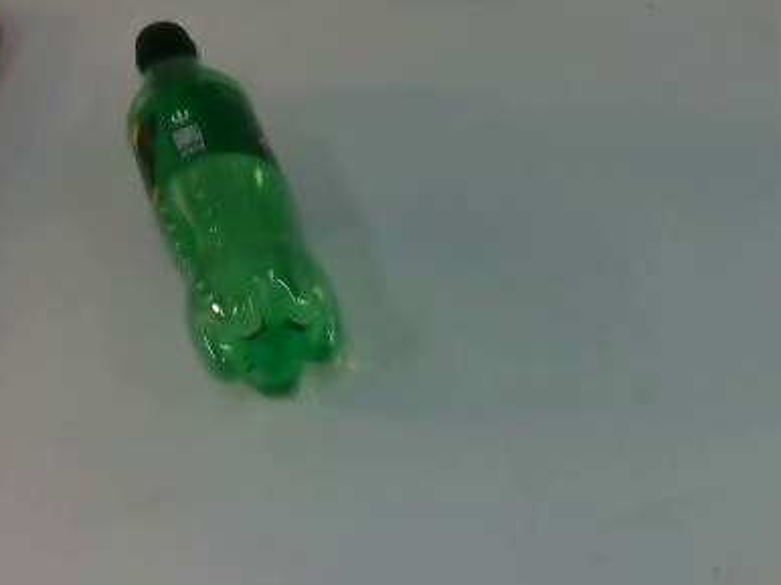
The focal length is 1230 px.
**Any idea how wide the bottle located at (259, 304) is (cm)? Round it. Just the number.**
6

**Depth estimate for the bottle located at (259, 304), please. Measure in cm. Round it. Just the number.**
50

